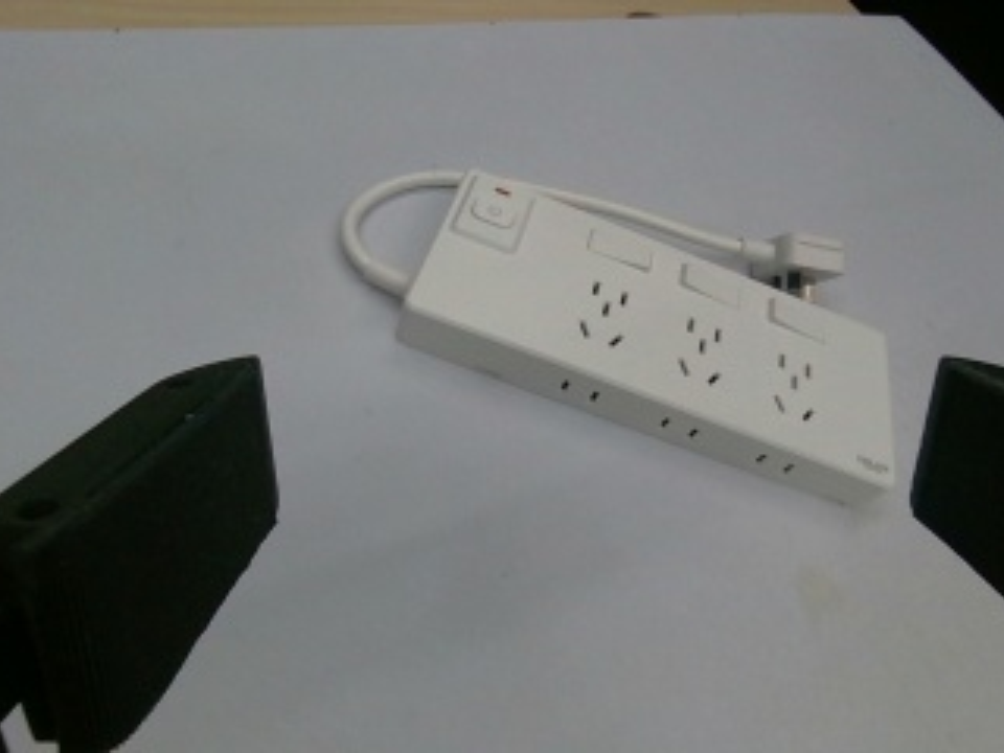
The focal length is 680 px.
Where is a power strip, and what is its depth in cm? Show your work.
Position in the image: (556, 299)
Edges: (430, 249), (888, 423)
Apparent span = √((888 − 430)² + (423 − 249)²) = 490 px
Actual span ≈ 20.7 cm
Depth = focal length × actual span / apparent span = 680 × 20.7 / 490 = 28.7 cm
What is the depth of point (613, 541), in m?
0.26
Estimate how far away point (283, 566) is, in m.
0.22
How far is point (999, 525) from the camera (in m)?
0.08
